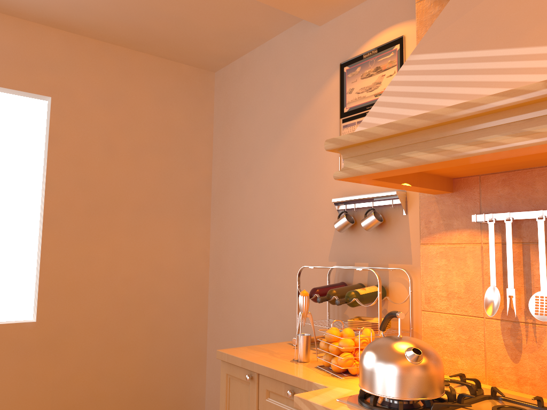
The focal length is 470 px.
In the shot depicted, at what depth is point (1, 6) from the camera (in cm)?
271

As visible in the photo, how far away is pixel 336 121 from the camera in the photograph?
252 cm

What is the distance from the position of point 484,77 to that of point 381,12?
127 centimetres

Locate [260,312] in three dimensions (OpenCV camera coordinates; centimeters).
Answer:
(-8, 66, 293)

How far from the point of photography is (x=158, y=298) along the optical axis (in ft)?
10.6

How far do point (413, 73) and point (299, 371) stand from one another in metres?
1.11

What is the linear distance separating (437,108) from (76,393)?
2.68 meters

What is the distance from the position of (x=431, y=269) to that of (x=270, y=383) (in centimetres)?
76

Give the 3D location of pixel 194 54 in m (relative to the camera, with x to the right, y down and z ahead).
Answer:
(-0.56, -1.06, 3.32)

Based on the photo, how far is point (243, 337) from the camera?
10.0ft

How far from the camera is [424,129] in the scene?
126cm

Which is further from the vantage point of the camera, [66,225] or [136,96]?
[136,96]

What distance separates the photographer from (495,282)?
5.13ft

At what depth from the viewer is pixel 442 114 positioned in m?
1.18

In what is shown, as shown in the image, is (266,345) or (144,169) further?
(144,169)

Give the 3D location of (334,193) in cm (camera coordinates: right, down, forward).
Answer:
(32, -6, 249)

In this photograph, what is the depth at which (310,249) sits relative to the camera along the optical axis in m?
2.60

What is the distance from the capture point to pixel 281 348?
2174mm

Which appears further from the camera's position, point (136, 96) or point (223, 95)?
point (223, 95)

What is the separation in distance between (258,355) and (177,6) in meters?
1.95

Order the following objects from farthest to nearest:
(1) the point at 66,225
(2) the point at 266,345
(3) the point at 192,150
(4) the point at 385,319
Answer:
(3) the point at 192,150, (1) the point at 66,225, (2) the point at 266,345, (4) the point at 385,319

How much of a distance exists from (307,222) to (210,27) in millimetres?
1357

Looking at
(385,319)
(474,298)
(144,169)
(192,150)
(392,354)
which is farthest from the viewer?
(192,150)
